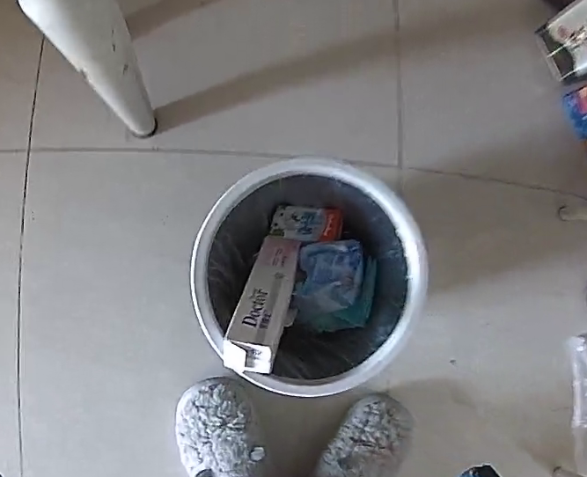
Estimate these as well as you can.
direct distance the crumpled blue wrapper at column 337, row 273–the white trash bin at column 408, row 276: 9.1 centimeters
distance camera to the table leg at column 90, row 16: 39.4 centimeters
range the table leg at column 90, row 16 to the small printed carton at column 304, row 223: 37.9 centimeters
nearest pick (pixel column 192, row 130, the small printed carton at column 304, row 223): the small printed carton at column 304, row 223
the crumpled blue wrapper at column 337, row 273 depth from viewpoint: 63.7 centimeters
